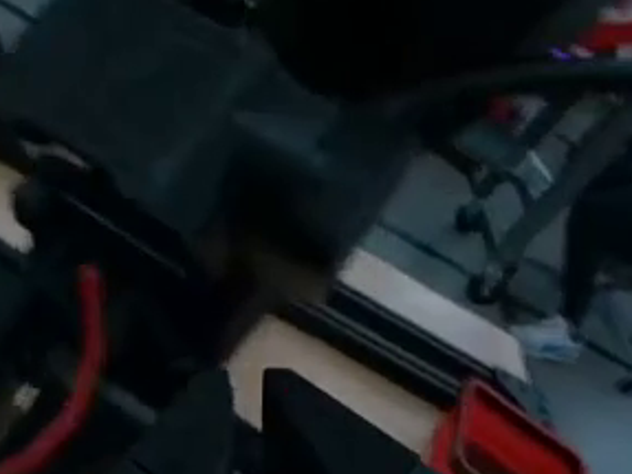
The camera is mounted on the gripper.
Estimate the distance from the camera to the point at (212, 373). (Unit: m)

around 0.095 meters

Distance between the point at (371, 124) and the point at (91, 25) please
(Unit: m)

around 0.050 meters

Looking at this photo, is the point at (91, 25) or the point at (230, 283) farther from where the picture was taken?

the point at (230, 283)

Check: the point at (371, 124) nearer than 0.28 meters to camera? Yes or no?

yes

Which has the larger distance to the camera, the point at (516, 294) or the point at (95, 353)?

the point at (516, 294)

